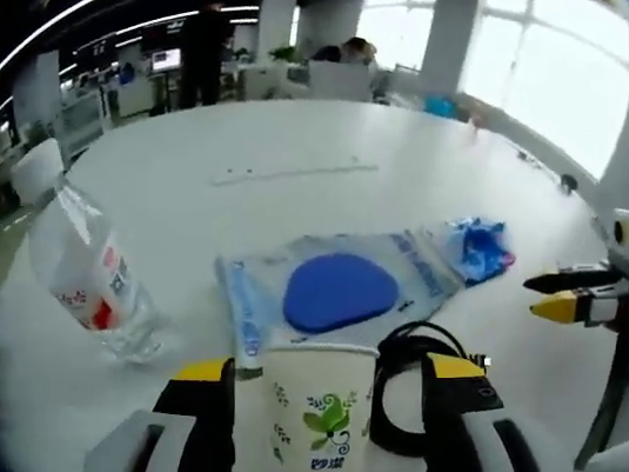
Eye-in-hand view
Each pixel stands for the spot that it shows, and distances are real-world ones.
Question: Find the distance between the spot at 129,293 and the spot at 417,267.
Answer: 261 millimeters

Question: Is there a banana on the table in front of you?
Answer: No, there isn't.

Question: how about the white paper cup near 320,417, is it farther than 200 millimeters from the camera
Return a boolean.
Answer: false

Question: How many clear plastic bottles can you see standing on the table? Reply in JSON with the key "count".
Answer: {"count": 1}

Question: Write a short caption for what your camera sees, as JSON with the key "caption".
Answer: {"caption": "A robot gripper at a paper cup on a white table in a bright office"}

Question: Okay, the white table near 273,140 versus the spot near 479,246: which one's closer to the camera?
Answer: the spot near 479,246

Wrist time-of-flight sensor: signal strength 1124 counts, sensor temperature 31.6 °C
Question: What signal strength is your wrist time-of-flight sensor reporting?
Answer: My wrist time-of-flight sensor reports a signal strength of 1124 counts.

